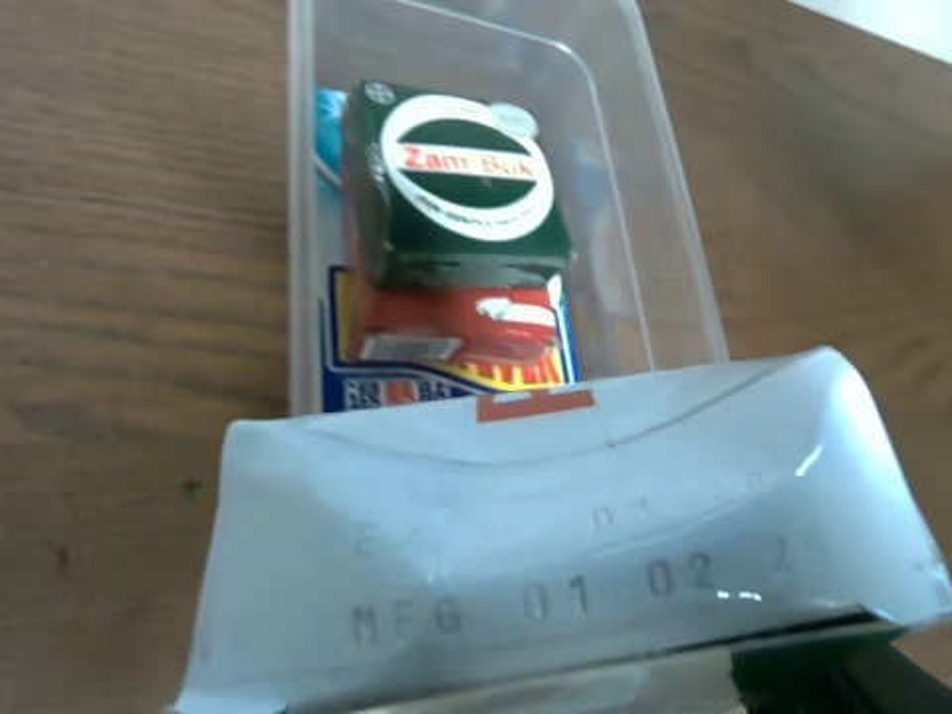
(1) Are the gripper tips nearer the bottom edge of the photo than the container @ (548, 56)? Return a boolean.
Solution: true
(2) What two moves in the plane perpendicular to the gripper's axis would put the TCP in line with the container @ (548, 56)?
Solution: 0.004 m to the left, 0.067 m up
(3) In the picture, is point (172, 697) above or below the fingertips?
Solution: below
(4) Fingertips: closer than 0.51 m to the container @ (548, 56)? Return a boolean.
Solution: true
